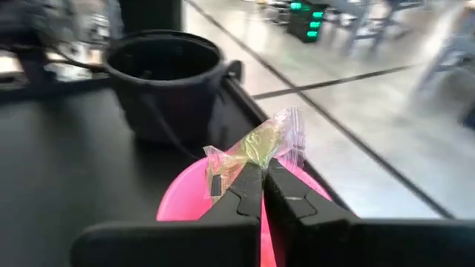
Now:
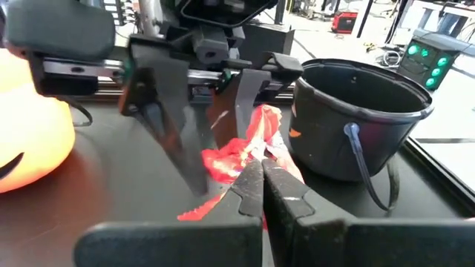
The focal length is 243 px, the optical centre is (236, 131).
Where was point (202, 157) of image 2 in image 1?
out of view
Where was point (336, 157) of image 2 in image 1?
[153, 125]
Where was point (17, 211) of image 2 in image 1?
out of view
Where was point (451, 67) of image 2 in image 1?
[323, 19]
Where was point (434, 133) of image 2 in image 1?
[315, 79]
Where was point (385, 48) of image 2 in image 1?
[276, 5]
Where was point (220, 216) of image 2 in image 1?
on the gripper
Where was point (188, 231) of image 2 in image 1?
on the gripper
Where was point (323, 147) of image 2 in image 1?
[140, 118]
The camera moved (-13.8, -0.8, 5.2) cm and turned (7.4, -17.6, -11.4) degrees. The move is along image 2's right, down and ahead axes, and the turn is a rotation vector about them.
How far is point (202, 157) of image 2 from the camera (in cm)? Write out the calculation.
Match in image 1: out of view, so can't triangulate
Depth by eye ≈ 14.0 cm
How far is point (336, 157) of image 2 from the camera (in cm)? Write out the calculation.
Match in image 1: (153, 125)
Lens distortion: small
Corrected for the turn = (153, 125) rotated by (-7.4, 17.6, 11.4) degrees = (230, 148)
Disparity in x = 230 - 336 = -106 px
Pixels from centre = 230 - 236 = -6 px
Depth = (focal length × move right - pixels from centre × move ahead) / disparity = (243 × (-13.8) - (-6) × 5.2) / (-106) = (-3353.4 - (-31.2)) / (-106) = -3322.2 / (-106) = 31.3 cm
